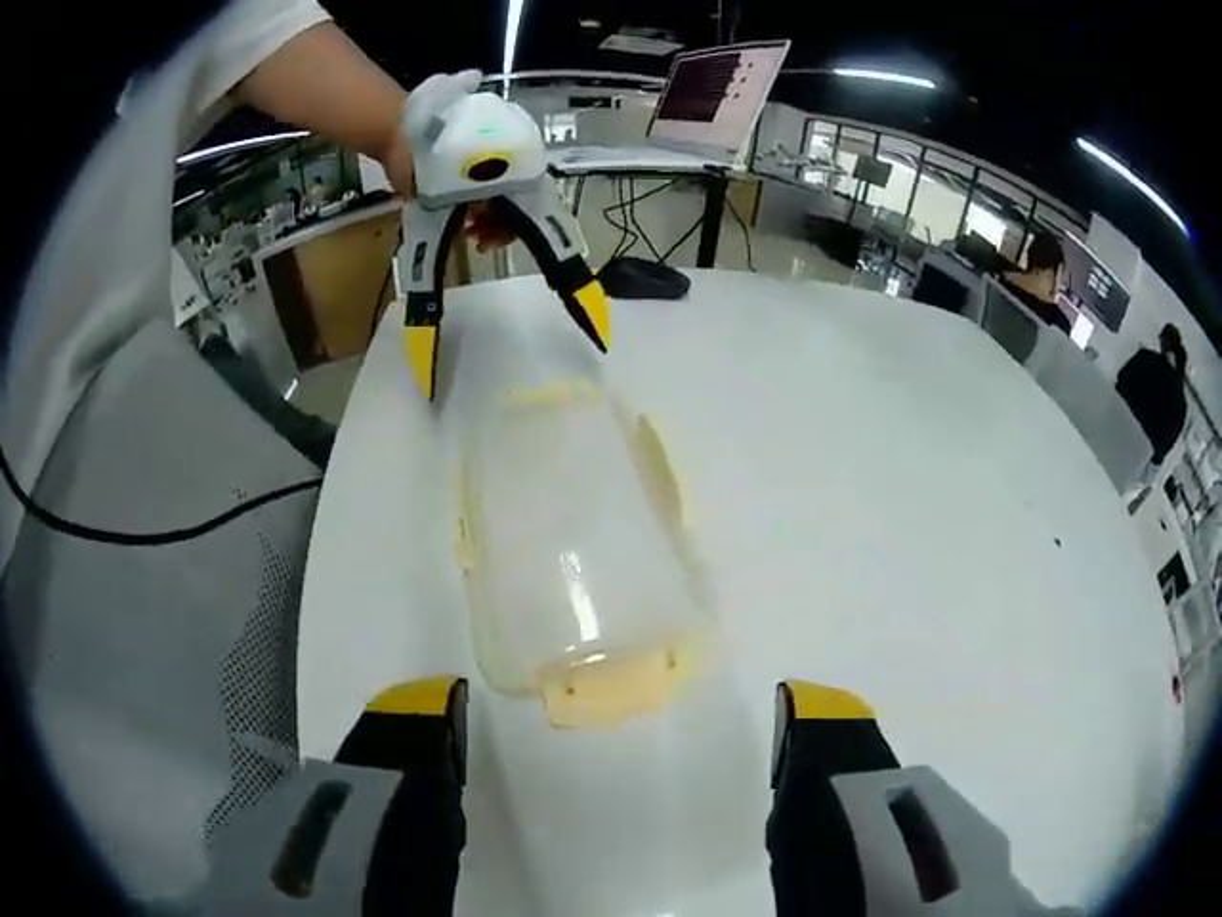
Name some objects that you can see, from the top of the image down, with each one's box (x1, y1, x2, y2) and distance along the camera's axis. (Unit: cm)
- desk: [548, 147, 735, 267]; 36.6 cm
- wooden cabinet: [726, 178, 762, 227]; 360.4 cm
- desk: [252, 201, 403, 371]; 125.4 cm
- gray office chair: [873, 206, 915, 245]; 321.9 cm
- black computer mouse: [598, 256, 691, 300]; 36.9 cm
- clear plastic container: [458, 384, 714, 726]; 17.7 cm

